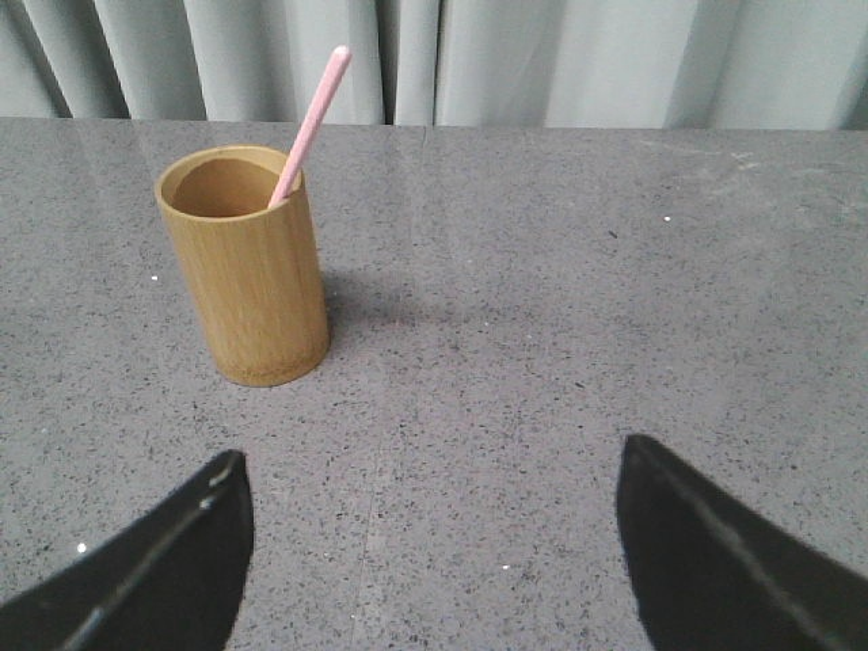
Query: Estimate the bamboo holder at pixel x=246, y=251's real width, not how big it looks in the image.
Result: Around 0.074 m.
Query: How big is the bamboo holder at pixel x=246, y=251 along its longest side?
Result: Around 0.147 m.
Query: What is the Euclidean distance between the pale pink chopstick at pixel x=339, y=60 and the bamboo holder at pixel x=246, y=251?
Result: Around 0.114 m.
